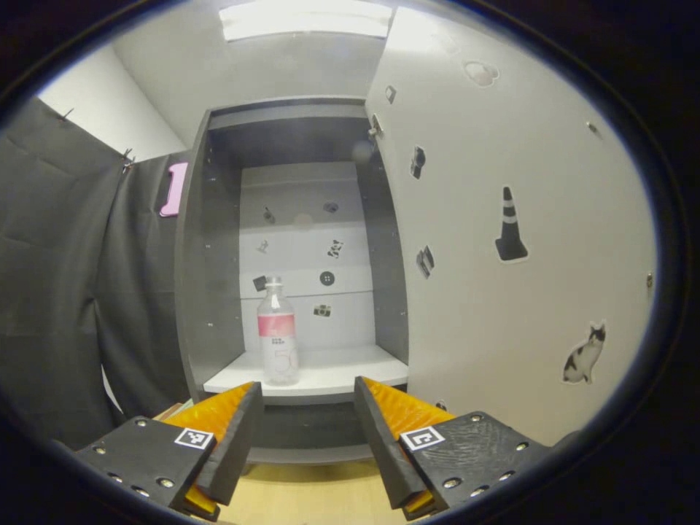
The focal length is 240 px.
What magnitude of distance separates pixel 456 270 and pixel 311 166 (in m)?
0.644

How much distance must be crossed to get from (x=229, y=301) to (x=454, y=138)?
55.8 centimetres

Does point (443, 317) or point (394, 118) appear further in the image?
point (394, 118)

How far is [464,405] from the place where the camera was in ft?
0.602

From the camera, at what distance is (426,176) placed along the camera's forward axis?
26.2 cm

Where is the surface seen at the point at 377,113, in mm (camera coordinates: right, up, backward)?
(69, 326, -365)

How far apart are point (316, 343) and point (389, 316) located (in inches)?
8.90

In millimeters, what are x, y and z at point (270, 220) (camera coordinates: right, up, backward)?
(-230, 142, -646)

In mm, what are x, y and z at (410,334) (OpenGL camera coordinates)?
(100, -126, -344)

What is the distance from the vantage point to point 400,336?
440 mm

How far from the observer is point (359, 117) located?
0.434 metres

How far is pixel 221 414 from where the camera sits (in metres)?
0.083

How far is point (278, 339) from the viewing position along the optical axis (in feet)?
1.109

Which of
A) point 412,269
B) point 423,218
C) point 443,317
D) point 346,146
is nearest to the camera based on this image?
point 443,317

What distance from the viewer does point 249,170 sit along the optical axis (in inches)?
26.35

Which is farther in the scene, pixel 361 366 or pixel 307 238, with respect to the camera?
pixel 307 238

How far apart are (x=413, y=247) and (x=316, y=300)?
0.369 meters

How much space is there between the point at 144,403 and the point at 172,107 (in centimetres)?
275.8

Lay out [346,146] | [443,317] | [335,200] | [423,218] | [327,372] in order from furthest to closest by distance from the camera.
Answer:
[335,200] > [346,146] > [327,372] > [423,218] > [443,317]

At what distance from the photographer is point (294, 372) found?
1.137 feet

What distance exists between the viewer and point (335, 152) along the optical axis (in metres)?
0.627

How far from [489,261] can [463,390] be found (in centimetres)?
15.3

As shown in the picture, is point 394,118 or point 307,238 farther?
point 307,238
